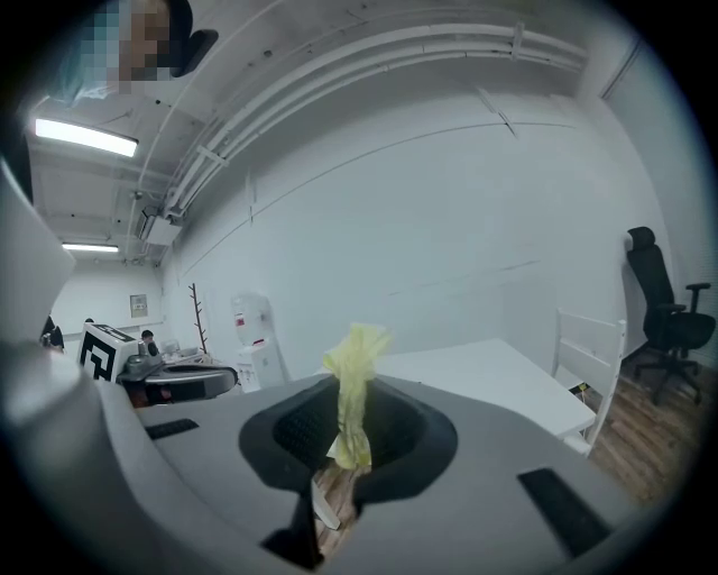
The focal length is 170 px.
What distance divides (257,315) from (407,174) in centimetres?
168.5

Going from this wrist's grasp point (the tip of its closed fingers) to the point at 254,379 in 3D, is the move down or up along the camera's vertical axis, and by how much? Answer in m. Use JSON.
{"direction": "down", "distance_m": 0.709}

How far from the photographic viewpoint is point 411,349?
3.493ft

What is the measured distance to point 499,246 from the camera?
873 mm

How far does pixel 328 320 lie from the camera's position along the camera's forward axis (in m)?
1.274

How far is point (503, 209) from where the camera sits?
0.853 m

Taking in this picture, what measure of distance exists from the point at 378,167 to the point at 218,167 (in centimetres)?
172.7

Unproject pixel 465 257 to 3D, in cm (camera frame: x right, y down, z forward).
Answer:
(68.7, -18.9, 95.3)

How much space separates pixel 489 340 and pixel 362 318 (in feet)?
2.568

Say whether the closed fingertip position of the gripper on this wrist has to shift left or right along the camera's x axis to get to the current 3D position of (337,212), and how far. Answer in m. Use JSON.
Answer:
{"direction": "left", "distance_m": 0.138}

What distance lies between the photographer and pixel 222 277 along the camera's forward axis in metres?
1.751

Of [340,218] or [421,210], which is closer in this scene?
[421,210]

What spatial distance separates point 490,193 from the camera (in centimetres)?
87.7

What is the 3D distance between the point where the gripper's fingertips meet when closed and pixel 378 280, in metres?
1.055

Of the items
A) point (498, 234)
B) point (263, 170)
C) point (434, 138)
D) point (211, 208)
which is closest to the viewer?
point (498, 234)

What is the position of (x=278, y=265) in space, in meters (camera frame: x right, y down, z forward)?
(-0.690, -0.198, 1.436)

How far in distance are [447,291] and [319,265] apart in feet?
3.059

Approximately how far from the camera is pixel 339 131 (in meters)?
1.248

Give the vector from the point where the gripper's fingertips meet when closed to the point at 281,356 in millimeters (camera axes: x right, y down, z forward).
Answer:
(-692, 591, 1341)

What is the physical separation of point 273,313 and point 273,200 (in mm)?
1105

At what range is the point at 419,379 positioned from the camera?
0.545 meters

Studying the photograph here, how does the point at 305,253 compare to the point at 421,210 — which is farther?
the point at 305,253

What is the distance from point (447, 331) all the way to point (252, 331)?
1.520 metres

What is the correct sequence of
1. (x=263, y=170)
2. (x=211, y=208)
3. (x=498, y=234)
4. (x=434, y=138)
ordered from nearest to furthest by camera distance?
(x=498, y=234), (x=434, y=138), (x=263, y=170), (x=211, y=208)

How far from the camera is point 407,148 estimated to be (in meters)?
1.059

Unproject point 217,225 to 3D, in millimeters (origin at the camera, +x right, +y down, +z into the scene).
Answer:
(-1850, -834, 1815)

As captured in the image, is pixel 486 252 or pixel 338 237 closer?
pixel 486 252
